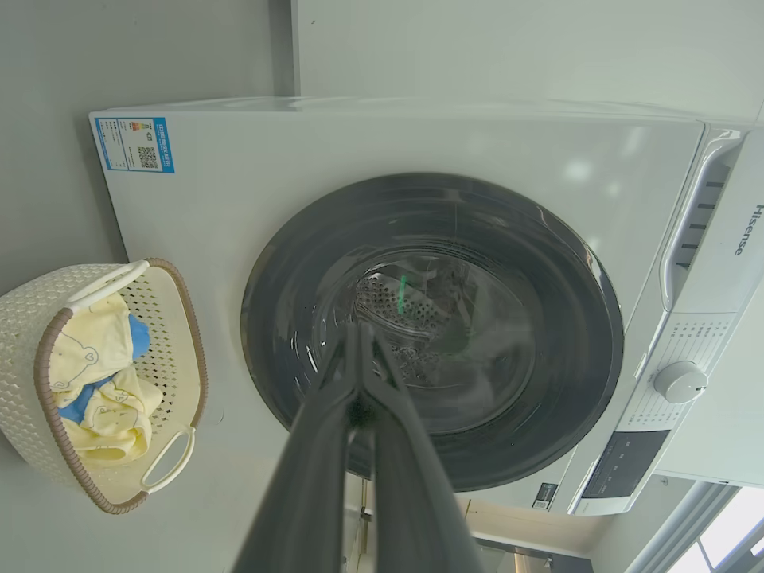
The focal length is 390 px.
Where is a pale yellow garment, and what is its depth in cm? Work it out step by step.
Position in the image: (110, 438)
Edges: (94, 392), (143, 453)
Size in pixels = √((143 - 94)² + (453 - 392)²) = 78 px
Real size ≈ 10.7 cm
Depth = focal length · real size / size in pixels = 390 · 10.7 / 78 = 53.5 cm
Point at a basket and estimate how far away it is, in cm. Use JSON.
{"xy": [14, 329], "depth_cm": 36.4}
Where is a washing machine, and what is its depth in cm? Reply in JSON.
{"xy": [544, 235], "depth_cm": 42.2}
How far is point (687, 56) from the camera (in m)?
0.83
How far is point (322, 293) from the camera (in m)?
0.54
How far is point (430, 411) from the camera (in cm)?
62.6
